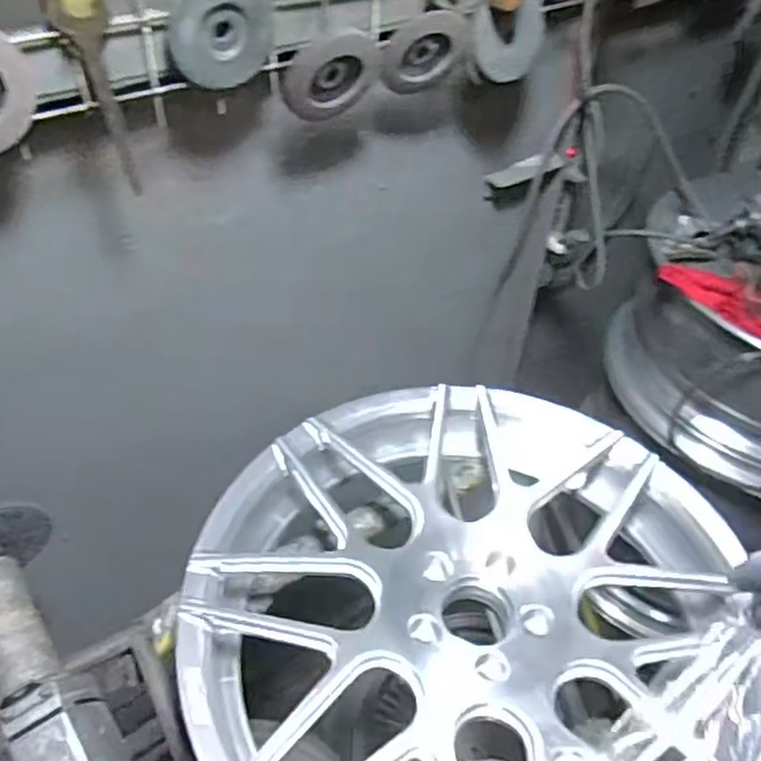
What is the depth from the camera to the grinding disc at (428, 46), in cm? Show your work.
Edges: (460, 15), (387, 87)
Actual size across the line of sight ≈ 10.0 cm
Size in the image = √((460 - 387)² + (87 - 15)²) = 103 px
Focal length ≈ 700 px
Depth = focal length · actual size / size in the image = 700 · 10.0 / 103 = 68.0 cm
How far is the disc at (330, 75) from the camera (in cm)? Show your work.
Edges: (282, 76), (378, 75)
Actual size across the line of sight ≈ 8.6 cm
Size in the image = √((378 - 282)² + (76 - 75)²) = 96 px
Depth = focal length · actual size / size in the image = 700 · 8.6 / 96 = 62.7 cm
